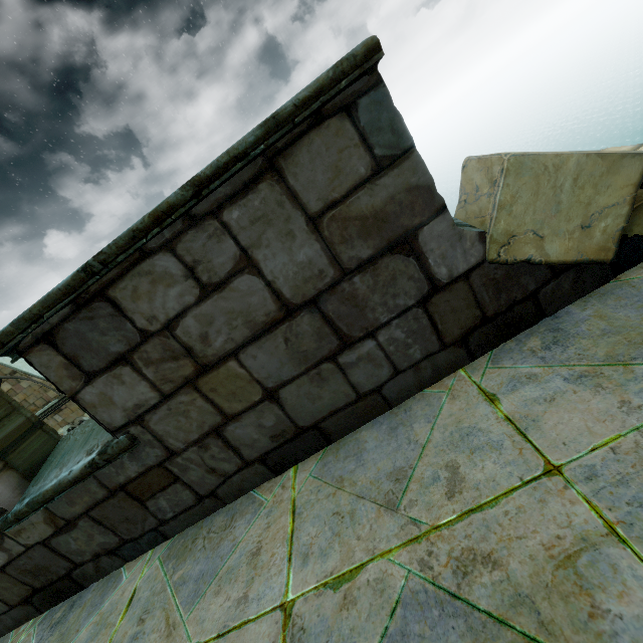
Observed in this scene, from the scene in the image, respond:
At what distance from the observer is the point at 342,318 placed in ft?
5.67

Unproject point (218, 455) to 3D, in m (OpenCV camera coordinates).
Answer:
(-0.64, 0.84, 2.00)

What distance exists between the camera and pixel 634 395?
48.1 inches

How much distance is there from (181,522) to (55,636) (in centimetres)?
105

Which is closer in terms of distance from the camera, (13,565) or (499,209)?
(499,209)

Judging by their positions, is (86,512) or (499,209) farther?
(86,512)

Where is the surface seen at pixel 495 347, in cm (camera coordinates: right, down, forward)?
(100, 15, 185)

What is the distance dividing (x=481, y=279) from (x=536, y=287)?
319mm

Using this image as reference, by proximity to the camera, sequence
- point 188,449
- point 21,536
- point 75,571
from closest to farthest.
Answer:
point 188,449
point 21,536
point 75,571

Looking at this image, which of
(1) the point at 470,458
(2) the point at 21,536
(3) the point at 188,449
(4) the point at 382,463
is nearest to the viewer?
(1) the point at 470,458

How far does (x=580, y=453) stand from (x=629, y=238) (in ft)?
4.10

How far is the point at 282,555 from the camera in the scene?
62.1 inches

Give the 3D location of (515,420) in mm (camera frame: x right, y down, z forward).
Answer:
(860, 438, 1423)

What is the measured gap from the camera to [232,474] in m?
2.07

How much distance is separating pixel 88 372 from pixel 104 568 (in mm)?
1588

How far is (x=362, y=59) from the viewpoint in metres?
1.32

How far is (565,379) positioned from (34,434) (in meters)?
3.45

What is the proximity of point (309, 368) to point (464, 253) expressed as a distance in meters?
1.03

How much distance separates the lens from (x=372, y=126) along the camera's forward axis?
1427mm

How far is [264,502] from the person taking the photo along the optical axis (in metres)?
1.95

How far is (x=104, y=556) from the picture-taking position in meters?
2.25

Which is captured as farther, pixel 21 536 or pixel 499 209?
pixel 21 536

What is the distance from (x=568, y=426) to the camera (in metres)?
1.27
